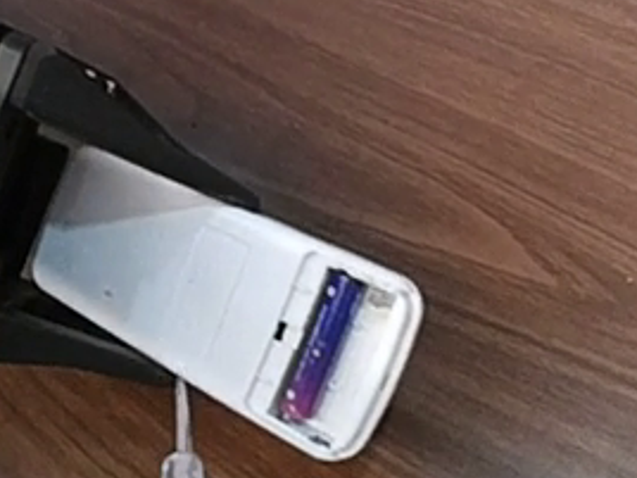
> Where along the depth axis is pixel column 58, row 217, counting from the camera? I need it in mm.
Around 259 millimeters.
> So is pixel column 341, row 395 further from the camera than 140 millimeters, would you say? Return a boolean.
True
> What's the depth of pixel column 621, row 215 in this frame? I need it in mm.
Around 307 millimeters.
